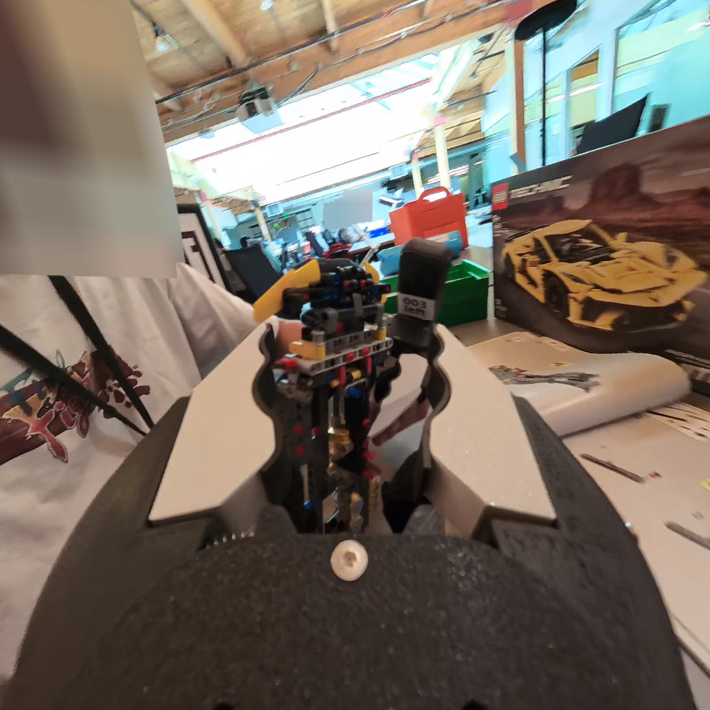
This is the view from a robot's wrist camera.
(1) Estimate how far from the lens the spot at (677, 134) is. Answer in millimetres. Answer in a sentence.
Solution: It's 280 millimeters away.
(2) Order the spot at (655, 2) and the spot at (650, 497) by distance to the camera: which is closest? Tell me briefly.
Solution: The spot at (650, 497), by the look of it.
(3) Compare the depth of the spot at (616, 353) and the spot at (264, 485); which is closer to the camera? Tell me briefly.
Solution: The spot at (264, 485), I think.
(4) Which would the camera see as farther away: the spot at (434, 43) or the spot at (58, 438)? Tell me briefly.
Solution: Probably the spot at (434, 43).
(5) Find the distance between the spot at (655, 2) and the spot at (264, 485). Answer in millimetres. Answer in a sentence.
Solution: It comes to 6491 millimeters.
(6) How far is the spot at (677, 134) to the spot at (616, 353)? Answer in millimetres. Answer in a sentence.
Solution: I'd say 241 millimeters.
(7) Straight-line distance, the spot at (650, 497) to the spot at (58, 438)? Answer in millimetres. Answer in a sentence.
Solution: They're about 499 millimeters apart.
